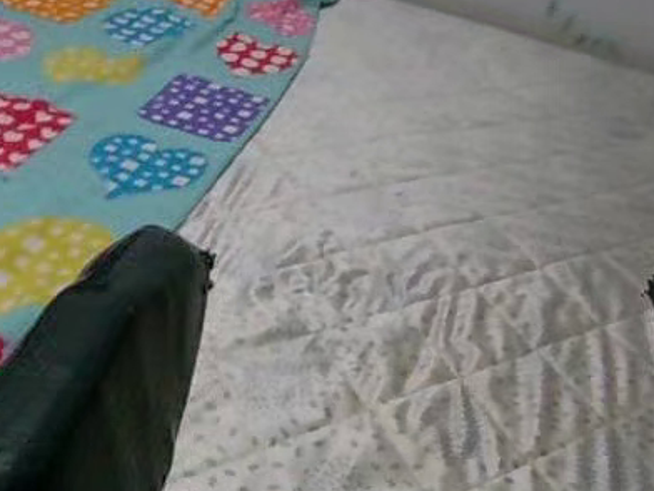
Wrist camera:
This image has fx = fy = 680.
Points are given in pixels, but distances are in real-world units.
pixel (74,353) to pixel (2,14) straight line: 1.067 m
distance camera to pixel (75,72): 0.904 m
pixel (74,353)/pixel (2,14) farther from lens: Pixel (2,14)
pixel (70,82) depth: 0.881 m
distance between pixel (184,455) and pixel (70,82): 0.561 m
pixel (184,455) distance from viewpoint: 0.511 m
